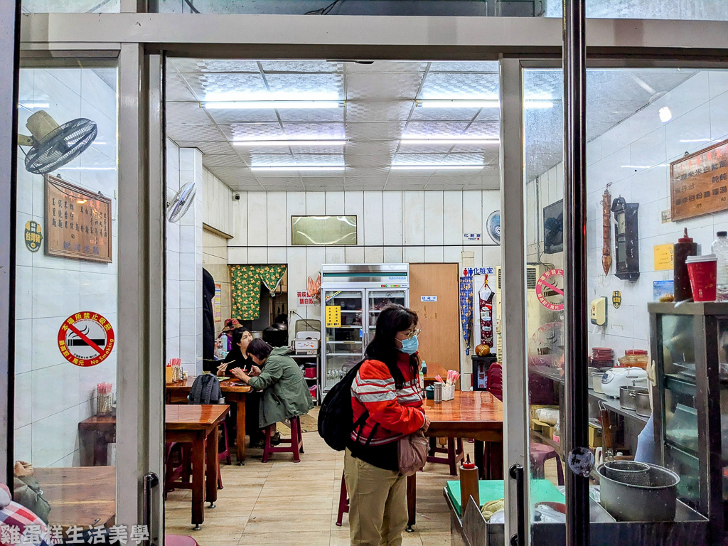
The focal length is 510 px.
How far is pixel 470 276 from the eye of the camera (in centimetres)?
791

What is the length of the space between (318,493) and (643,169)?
3.73m

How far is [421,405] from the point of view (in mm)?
2807

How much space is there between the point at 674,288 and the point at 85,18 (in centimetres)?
171

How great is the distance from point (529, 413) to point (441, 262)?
265 inches

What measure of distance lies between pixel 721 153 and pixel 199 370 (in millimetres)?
5577

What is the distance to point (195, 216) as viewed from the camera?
5.90m

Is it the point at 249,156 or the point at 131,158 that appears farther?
the point at 249,156

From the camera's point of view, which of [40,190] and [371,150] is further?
[371,150]

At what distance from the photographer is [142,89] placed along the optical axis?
134 cm

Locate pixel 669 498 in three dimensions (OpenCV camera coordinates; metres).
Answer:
(0.79, 0.58, 1.32)

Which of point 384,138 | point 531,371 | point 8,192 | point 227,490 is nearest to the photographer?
point 8,192

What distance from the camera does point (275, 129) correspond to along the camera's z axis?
5031 millimetres

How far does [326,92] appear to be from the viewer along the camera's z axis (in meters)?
4.13

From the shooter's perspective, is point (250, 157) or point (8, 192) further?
point (250, 157)

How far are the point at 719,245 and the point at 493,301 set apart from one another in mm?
6347

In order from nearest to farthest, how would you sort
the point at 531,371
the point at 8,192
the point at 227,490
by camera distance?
the point at 8,192, the point at 531,371, the point at 227,490

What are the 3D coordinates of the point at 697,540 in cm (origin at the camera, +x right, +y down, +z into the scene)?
(86, 69, 131)

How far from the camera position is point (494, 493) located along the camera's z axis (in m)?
2.50

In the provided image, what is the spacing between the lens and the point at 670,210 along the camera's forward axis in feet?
4.63

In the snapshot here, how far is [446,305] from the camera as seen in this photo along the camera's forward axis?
7.97 metres

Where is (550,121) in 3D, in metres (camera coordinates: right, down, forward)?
(0.51, -0.41, 1.39)

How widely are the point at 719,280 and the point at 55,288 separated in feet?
5.67
